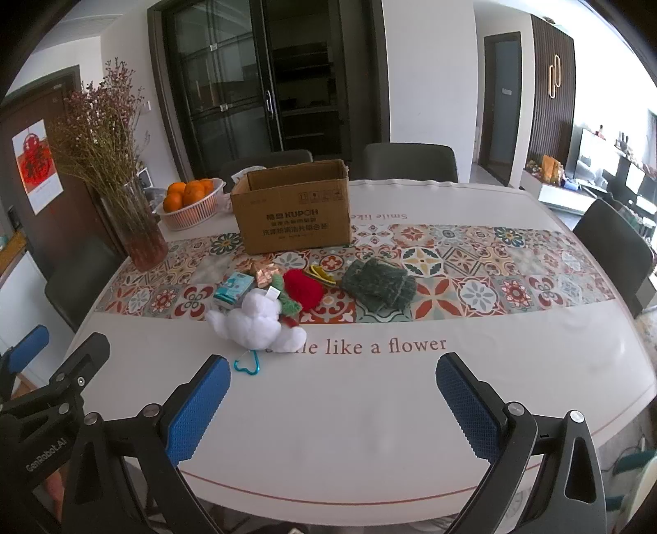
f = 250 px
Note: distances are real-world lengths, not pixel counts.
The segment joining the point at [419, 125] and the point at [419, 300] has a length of 142 cm.
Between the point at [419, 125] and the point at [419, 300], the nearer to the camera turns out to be the point at [419, 300].
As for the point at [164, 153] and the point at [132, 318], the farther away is the point at [164, 153].
